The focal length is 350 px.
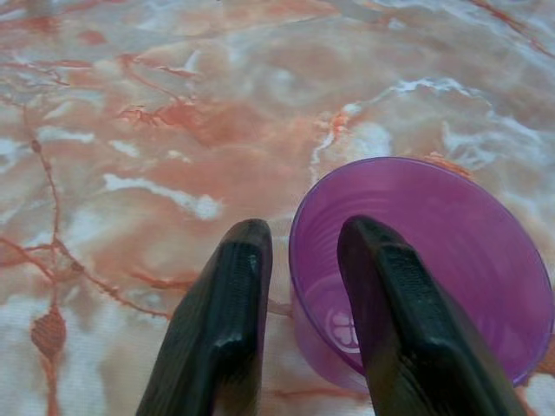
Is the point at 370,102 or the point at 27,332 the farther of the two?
the point at 370,102

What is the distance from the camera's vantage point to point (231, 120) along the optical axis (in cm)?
25.1

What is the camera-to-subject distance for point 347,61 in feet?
0.997

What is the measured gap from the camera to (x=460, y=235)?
124mm

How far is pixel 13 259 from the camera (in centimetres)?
17.9

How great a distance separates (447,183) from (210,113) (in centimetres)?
18.2

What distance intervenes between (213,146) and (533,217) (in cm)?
20.8

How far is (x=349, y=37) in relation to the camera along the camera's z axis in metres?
0.328

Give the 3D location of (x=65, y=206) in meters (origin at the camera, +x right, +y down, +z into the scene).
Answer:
(-0.123, 0.000, 0.200)

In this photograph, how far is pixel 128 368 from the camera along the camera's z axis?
0.501 ft

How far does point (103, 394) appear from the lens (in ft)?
0.480

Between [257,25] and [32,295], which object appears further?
[257,25]

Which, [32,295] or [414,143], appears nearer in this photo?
[32,295]

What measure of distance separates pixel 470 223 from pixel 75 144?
232mm

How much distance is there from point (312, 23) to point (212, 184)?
0.712 feet

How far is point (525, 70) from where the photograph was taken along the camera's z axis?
0.316m

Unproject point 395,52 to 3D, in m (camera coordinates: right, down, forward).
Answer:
(0.105, -0.140, 0.318)
